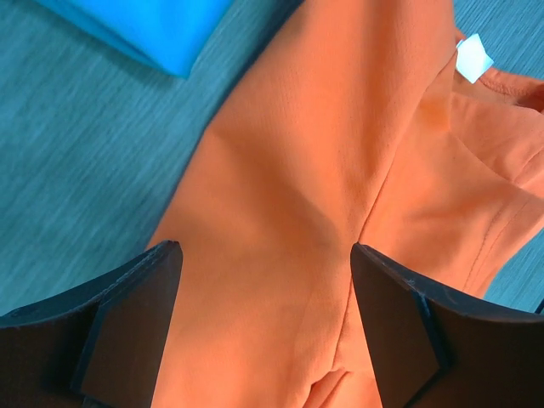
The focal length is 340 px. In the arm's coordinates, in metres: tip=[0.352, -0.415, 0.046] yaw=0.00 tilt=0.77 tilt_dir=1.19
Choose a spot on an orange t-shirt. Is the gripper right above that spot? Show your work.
Orange t-shirt: pixel (352, 138)
Spot straight below the gripper: (255, 238)
Offset right in the picture: about 0.038 m
Offset up in the picture: about 0.048 m
Picture right, in the arm's axes = (cos(yaw), sin(yaw)) = (cos(0.00), sin(0.00)) = (1.000, 0.000)
Picture up, in the arm's axes = (-sin(yaw), cos(yaw)) = (0.000, 1.000)
Move = offset right * picture right + offset up * picture up = 0.038 * (1.000, 0.000) + 0.048 * (0.000, 1.000) = (0.038, 0.048) m
Goal = tip + move = (0.352, -0.415) + (0.038, 0.048) = (0.390, -0.367) m
Distance to move = sqrt(0.038^2 + 0.048^2) = 0.061 m
Lined up (within 0.02 m)? 0.061 >= 0.02, so no
